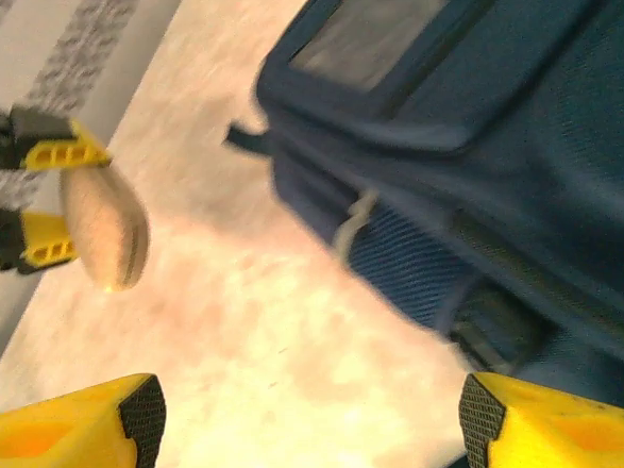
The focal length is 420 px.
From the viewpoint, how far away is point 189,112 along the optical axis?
1.735 feet

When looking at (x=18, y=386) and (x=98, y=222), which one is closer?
(x=98, y=222)

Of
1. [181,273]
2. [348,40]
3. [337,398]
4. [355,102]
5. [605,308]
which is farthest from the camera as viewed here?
[181,273]

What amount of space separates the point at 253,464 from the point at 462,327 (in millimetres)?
198

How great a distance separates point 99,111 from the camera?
662mm

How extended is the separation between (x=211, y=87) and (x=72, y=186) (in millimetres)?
276

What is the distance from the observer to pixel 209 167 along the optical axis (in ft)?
1.513

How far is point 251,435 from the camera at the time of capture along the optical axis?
0.306 metres

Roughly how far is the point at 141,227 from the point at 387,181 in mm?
158

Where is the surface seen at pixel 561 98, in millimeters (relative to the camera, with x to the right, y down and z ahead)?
(86, -47, 144)

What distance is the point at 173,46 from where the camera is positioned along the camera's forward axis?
62.9 centimetres

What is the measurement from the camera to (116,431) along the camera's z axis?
74mm

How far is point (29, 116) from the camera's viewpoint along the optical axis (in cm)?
28.4

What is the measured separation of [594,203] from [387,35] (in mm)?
146

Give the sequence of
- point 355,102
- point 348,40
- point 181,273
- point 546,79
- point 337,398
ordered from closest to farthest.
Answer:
point 546,79 < point 355,102 < point 348,40 < point 337,398 < point 181,273

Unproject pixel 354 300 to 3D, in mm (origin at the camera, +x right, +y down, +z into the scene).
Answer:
(31, 48, 303)

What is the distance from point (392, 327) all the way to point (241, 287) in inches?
5.71

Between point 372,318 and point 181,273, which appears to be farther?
point 181,273

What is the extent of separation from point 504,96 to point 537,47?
0.96 inches

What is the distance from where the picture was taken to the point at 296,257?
347mm

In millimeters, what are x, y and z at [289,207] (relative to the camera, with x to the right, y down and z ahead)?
(-16, -19, 299)

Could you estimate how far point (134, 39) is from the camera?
0.692 meters

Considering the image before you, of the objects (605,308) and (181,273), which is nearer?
(605,308)
